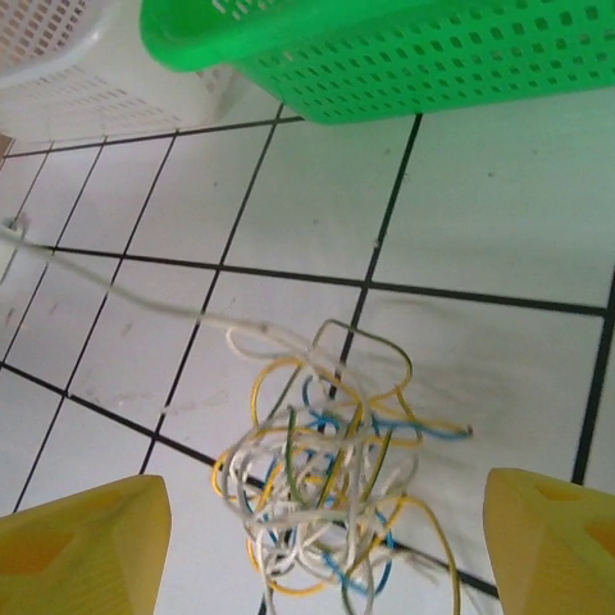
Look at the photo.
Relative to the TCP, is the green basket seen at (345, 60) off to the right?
yes
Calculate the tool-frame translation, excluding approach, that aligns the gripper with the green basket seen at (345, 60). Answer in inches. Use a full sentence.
It's 0.4 inches right and 2.9 inches up in the gripper's frame.
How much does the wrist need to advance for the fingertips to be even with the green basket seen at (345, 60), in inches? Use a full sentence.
The forward distance from the fingertips along the tool axis to the green basket seen at (345, 60) is 6.4 inches.
